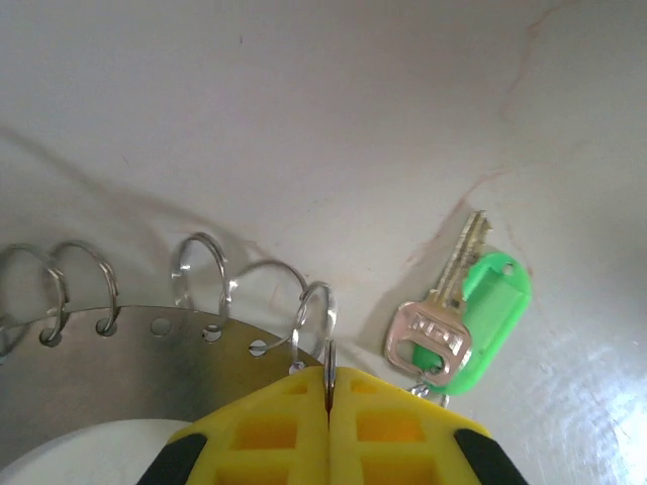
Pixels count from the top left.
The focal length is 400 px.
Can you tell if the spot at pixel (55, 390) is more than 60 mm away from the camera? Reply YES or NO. YES.
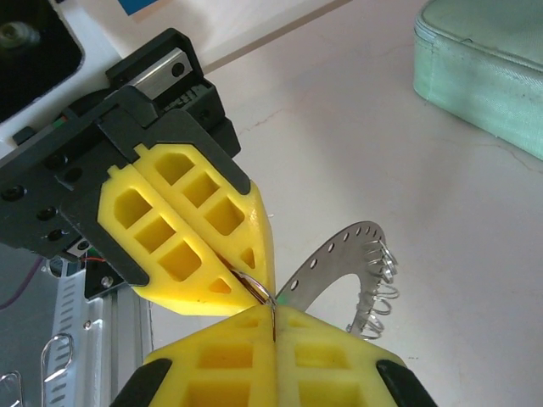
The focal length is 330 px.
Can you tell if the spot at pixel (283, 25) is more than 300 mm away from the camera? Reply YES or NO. YES.
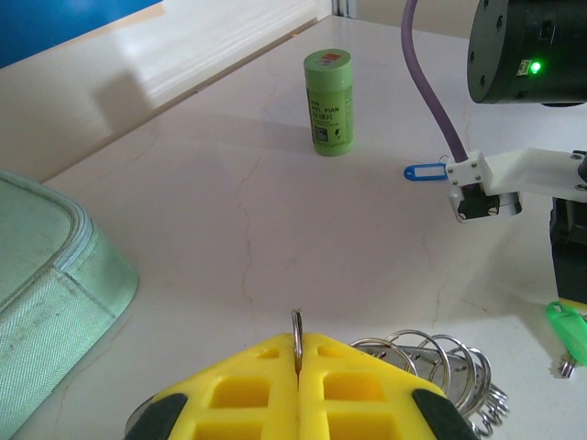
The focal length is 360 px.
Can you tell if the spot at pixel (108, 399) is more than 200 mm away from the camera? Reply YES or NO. YES.
